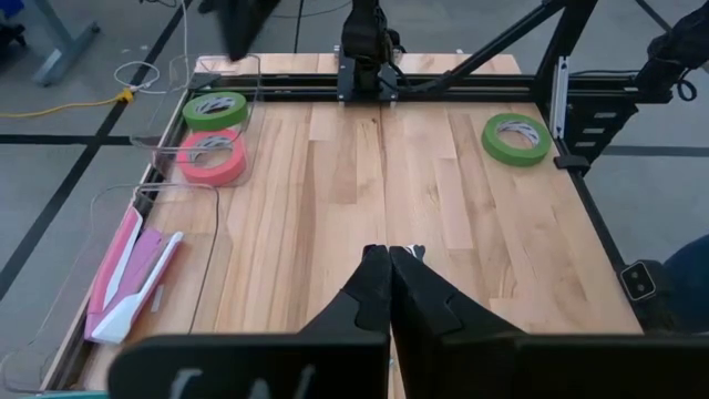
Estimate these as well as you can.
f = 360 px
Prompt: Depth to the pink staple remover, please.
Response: around 47.3 centimeters

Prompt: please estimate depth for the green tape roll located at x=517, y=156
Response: around 64.1 centimeters

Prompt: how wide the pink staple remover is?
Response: around 6.7 centimeters

